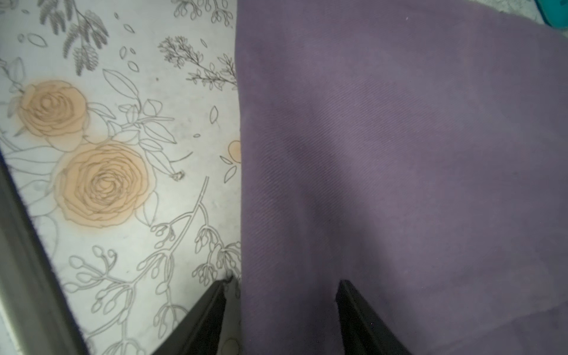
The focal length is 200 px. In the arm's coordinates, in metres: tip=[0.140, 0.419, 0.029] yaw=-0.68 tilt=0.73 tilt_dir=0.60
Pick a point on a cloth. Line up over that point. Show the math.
Cloth: at (403, 102)
Spot straight below the gripper: (282, 291)
Error right in the image ≈ 0.072 m
Error up in the image ≈ 0.098 m
Image right, in the arm's axes = (cos(yaw), sin(yaw)) = (cos(-0.68), sin(-0.68)) = (0.778, -0.629)
Image up, in the arm's axes = (-sin(yaw), cos(yaw)) = (0.629, 0.778)
Move = error right × image right + error up × image up = 0.072 × (0.778, -0.629) + 0.098 × (0.629, 0.778) = (0.118, 0.031) m
New position = tip + move = (0.140, 0.419) + (0.118, 0.031) = (0.258, 0.450) m
Distance to move = √(0.118² + 0.031²) = 0.122 m
Already lined up (within 0.02 m)? 0.122 ≥ 0.02, so no
